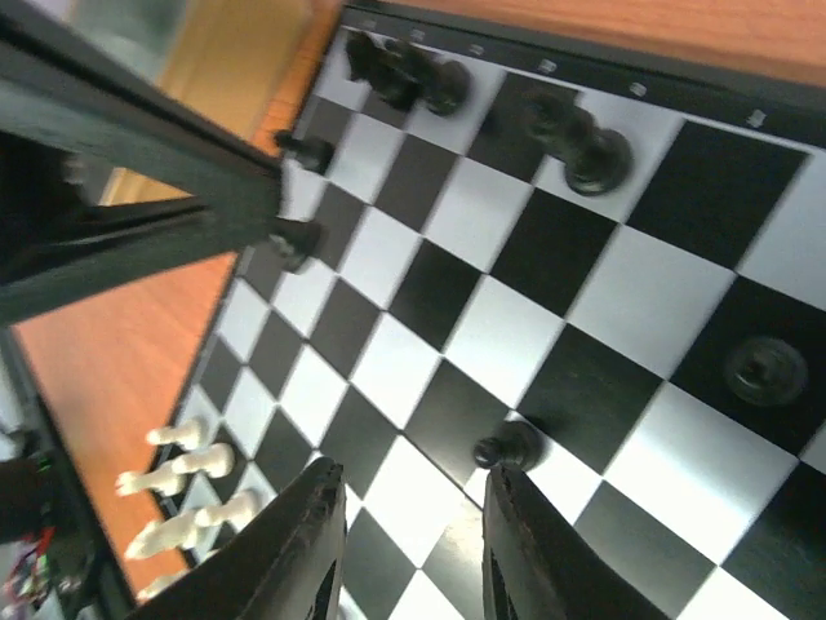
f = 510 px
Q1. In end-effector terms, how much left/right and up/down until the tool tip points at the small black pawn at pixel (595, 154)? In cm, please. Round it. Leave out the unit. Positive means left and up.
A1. (-5, +5)

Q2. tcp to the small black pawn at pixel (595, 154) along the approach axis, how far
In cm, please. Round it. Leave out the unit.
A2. 7

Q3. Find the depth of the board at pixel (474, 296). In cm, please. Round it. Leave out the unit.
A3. 17

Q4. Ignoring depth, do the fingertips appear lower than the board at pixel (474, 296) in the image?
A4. yes

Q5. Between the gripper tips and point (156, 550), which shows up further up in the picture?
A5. the gripper tips

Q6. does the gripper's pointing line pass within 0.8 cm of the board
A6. no

